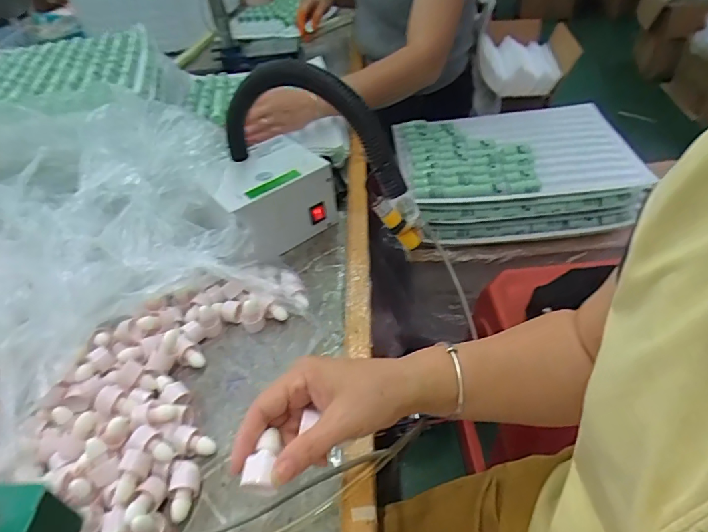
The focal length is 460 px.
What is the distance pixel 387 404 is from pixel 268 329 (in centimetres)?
27.4

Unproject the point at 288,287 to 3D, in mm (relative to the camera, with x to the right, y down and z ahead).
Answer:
(-80, 27, 569)

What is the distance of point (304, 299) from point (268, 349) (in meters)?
0.071

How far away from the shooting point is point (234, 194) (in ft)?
1.975

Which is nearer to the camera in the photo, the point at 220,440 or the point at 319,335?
the point at 220,440

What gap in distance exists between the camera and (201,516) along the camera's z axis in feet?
1.364

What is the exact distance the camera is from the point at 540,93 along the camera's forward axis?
175.0 centimetres

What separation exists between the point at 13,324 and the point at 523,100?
168.0 centimetres

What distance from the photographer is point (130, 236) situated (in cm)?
57.0

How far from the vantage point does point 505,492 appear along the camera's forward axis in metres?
0.458

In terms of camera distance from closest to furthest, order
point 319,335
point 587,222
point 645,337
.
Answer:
point 645,337 < point 319,335 < point 587,222

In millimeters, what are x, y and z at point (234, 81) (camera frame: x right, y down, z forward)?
(-278, -429, 1083)

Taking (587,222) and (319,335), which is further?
(587,222)

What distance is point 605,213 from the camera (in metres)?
0.903

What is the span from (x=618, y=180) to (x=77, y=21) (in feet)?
5.159

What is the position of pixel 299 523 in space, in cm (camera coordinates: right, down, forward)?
(-4.4, 21.0, 38.0)

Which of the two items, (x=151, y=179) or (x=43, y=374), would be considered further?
(x=151, y=179)

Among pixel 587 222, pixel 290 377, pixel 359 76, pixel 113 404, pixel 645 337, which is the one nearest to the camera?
pixel 645 337

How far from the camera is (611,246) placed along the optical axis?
2.912ft

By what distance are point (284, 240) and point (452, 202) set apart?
0.359m

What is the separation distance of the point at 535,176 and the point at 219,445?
0.728 meters

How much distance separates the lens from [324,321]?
55.7cm

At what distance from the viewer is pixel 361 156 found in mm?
791
